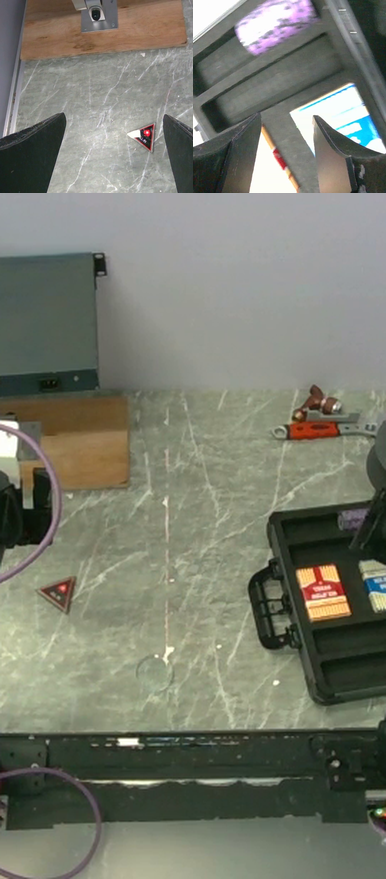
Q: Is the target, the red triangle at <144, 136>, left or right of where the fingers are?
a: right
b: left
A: a
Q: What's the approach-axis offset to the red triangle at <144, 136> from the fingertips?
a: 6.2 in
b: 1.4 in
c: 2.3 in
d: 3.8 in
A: d
